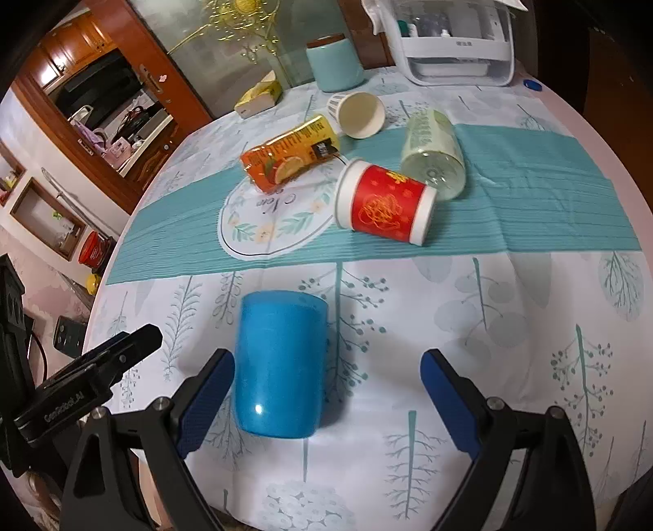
**Tell me: pixel x=497, y=154 or pixel x=517, y=200, which is nearer the camera?
(A) pixel x=517, y=200 (B) pixel x=497, y=154**
A

**distance from camera to pixel x=219, y=346?
(A) 237 mm (B) 125 mm (C) 66 mm**
A

**From where this photo was taken, how far away is pixel x=185, y=161?
(A) 534 mm (B) 965 mm**
A

**Pixel x=517, y=200 and pixel x=251, y=454: distance?
(A) 234 mm (B) 360 mm**
B

**What distance is pixel x=301, y=478 from the camera at?
(A) 50 mm (B) 89 mm (C) 156 mm**
C

**Camera-to-pixel x=251, y=454 range?
(A) 98 mm (B) 175 mm (C) 55 mm (D) 31 mm**
B

**How far apart, point to point, are pixel x=185, y=161 and pixel x=497, y=154?
(A) 689 mm (B) 1467 mm**
A

**What depth would a depth sensor at the camera report for pixel x=522, y=235?
(A) 183 mm (B) 316 mm (C) 544 mm**
A

